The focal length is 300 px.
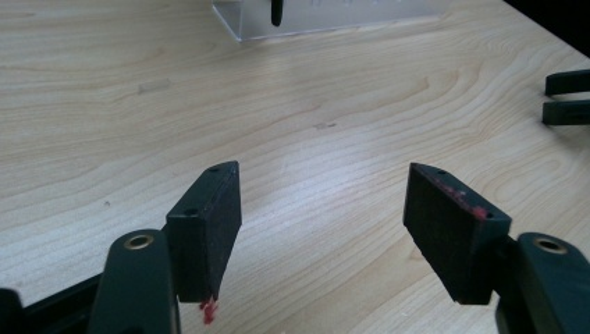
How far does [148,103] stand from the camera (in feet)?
0.666

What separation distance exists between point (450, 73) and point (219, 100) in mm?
248

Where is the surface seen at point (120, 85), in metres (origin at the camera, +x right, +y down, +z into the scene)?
(-0.120, -0.056, 0.206)

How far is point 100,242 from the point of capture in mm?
148

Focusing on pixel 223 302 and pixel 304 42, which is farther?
pixel 304 42

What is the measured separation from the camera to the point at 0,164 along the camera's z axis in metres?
0.158

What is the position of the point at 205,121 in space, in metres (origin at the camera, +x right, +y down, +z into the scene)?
(-0.061, -0.031, 0.206)

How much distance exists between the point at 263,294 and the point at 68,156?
5.25 inches

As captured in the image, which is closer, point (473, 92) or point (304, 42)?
point (304, 42)

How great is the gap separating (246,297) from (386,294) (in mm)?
77

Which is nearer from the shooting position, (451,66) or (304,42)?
(304,42)

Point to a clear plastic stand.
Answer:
(327, 17)

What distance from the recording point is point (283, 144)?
21.0 centimetres

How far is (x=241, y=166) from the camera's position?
0.192 m

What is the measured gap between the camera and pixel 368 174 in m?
0.213

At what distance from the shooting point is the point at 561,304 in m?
0.050

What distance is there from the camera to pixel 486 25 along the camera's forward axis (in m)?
0.418

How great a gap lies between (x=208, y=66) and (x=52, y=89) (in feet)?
0.336
